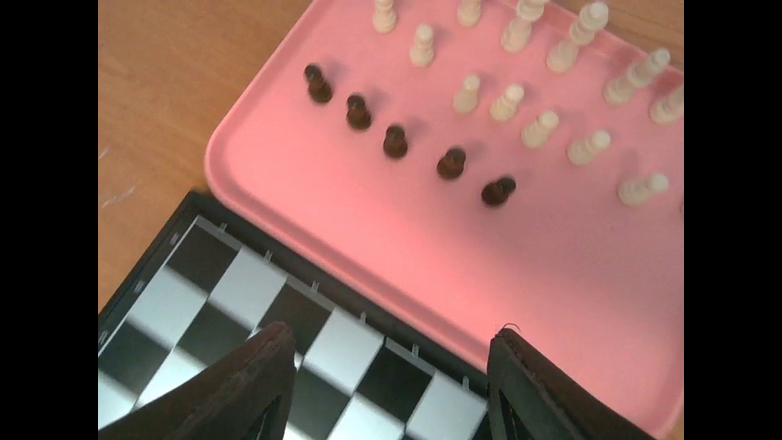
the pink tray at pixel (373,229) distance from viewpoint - 21.8 cm
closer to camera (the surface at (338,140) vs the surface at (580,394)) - the surface at (580,394)
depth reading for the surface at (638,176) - 22.4 cm
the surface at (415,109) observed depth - 23.1 cm
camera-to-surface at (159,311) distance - 19.6 cm
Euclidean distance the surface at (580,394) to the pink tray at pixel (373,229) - 16.5 cm
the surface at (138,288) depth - 19.7 cm
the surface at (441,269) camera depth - 21.4 cm
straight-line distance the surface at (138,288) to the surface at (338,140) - 14.2 cm
